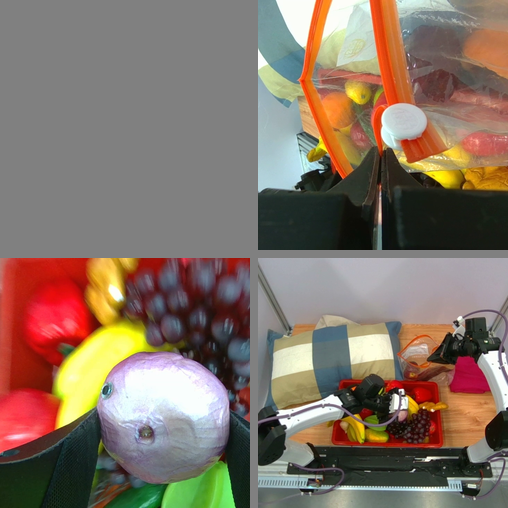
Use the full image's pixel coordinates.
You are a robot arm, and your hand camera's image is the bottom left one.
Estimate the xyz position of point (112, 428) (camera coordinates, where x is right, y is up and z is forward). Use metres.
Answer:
(-0.006, -0.026, 0.129)

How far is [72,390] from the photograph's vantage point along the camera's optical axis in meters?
0.190

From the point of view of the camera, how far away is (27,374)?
10.70 inches

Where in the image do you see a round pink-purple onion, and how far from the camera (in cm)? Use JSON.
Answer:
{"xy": [163, 414], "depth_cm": 11.6}

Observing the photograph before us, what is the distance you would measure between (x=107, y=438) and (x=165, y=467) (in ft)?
0.122

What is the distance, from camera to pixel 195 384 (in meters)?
0.117

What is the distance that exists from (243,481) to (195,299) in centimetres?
12.4

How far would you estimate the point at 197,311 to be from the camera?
0.159 meters

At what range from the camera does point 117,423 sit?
0.415 ft

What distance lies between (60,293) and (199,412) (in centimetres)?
21.4

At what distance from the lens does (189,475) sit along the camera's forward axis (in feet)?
0.394

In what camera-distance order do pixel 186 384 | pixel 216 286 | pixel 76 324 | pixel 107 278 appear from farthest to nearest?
pixel 76 324 > pixel 107 278 > pixel 216 286 > pixel 186 384

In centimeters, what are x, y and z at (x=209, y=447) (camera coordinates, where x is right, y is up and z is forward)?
(4.4, -3.4, 11.3)

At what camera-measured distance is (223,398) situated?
0.119 meters

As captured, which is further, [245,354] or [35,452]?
[245,354]

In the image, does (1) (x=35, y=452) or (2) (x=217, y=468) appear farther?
(2) (x=217, y=468)

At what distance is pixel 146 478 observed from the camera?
0.129 metres

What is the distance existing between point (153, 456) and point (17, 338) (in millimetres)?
209
